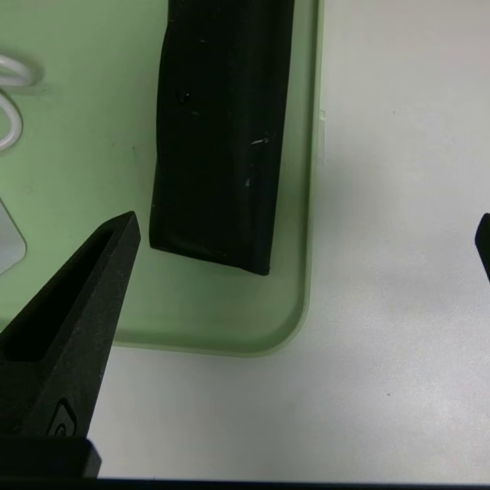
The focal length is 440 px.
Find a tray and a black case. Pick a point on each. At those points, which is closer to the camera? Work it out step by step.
Tray: at (72, 177), depth: about 26.9 cm
Black case: at (226, 46), depth: about 21.5 cm
Compare the depths: 21.5 < 26.9
Answer: black case
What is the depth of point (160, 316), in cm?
26.4
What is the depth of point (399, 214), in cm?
24.5
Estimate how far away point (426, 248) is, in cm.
24.4
